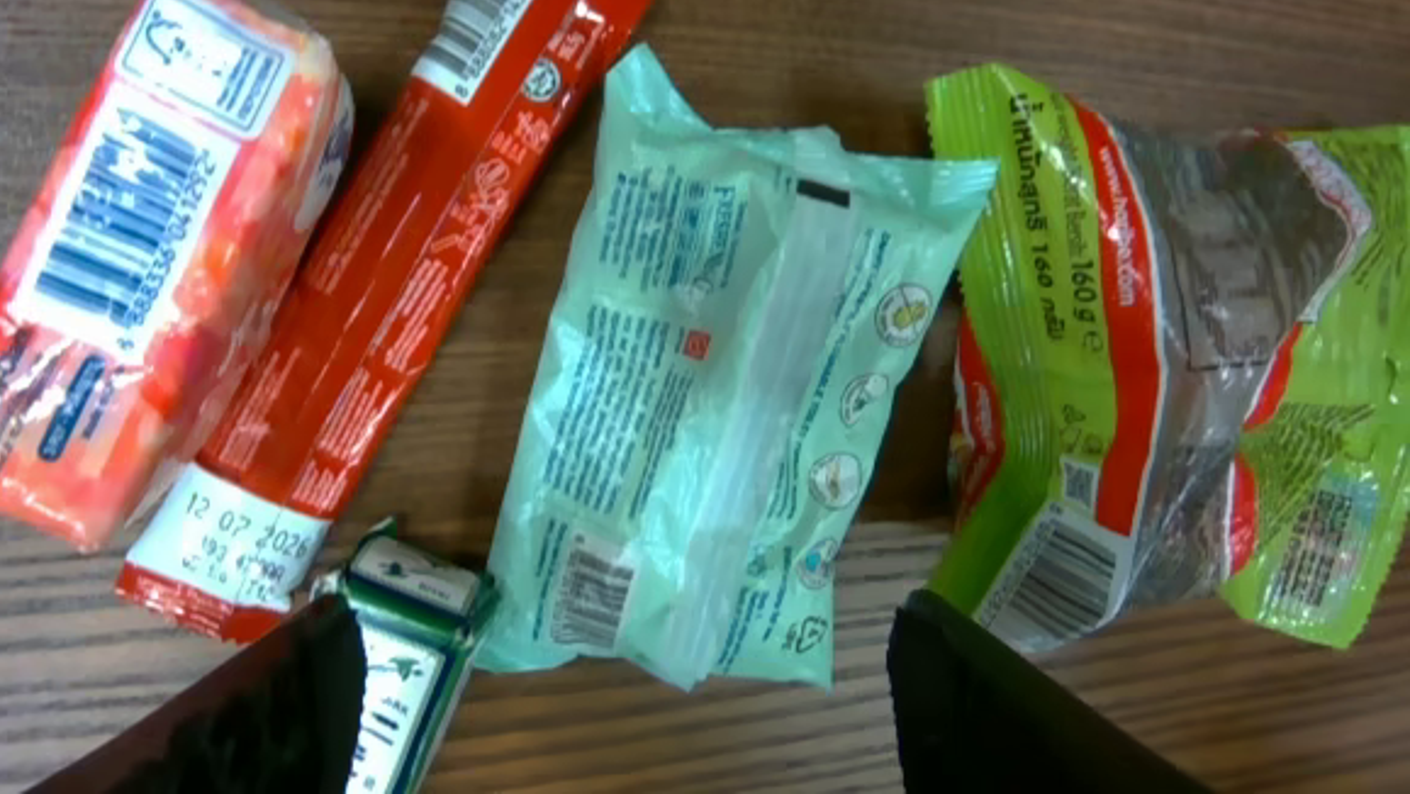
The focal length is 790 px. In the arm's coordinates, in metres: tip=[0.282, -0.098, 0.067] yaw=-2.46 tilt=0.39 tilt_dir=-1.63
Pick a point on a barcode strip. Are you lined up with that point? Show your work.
Barcode strip: pixel (595, 583)
Spot straight below the gripper: (536, 467)
Offset right in the picture ≈ 0.010 m
Offset up in the picture ≈ -0.022 m
Picture right, in the arm's axes = (cos(yaw), sin(yaw)) = (cos(-2.46), sin(-2.46)) = (-0.777, -0.630)
Picture up, in the arm's axes = (-sin(yaw), cos(yaw)) = (0.630, -0.777)
Move = offset right · picture right + offset up · picture up = 0.010 · (-0.777, -0.630) + (-0.022) · (0.630, -0.777) = (-0.022, 0.011) m
Target = tip + move = (0.282, -0.098) + (-0.022, 0.011) = (0.260, -0.087) m
Distance to move = √((-0.022)² + 0.011²) = 0.025 m
Lined up (within 0.02 m)? 0.025 ≥ 0.02, so no
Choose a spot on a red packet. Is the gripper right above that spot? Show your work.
Red packet: pixel (120, 330)
Spot straight below the gripper: (536, 467)
Offset right in the picture ≈ -0.060 m
Offset up in the picture ≈ 0.036 m
Picture right, in the arm's axes = (cos(yaw), sin(yaw)) = (cos(-2.46), sin(-2.46)) = (-0.777, -0.630)
Picture up, in the arm's axes = (-sin(yaw), cos(yaw)) = (0.630, -0.777)
Move = offset right · picture right + offset up · picture up = -0.060 · (-0.777, -0.630) + 0.036 · (0.630, -0.777) = (0.069, 0.010) m
Target = tip + move = (0.282, -0.098) + (0.069, 0.010) = (0.351, -0.088) m
Distance to move = √(0.069² + 0.010²) = 0.070 m
Lined up (within 0.02 m)? 0.070 ≥ 0.02, so no
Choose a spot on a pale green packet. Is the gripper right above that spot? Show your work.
Pale green packet: pixel (768, 244)
Spot straight below the gripper: (536, 467)
Offset right in the picture ≈ 0.040 m
Offset up in the picture ≈ 0.046 m
Picture right, in the arm's axes = (cos(yaw), sin(yaw)) = (cos(-2.46), sin(-2.46)) = (-0.777, -0.630)
Picture up, in the arm's axes = (-sin(yaw), cos(yaw)) = (0.630, -0.777)
Move = offset right · picture right + offset up · picture up = 0.040 · (-0.777, -0.630) + 0.046 · (0.630, -0.777) = (-0.002, -0.061) m
Target = tip + move = (0.282, -0.098) + (-0.002, -0.061) = (0.280, -0.159) m
Distance to move = √((-0.002)² + (-0.061)²) = 0.061 m
Lined up (within 0.02 m)? 0.061 ≥ 0.02, so no
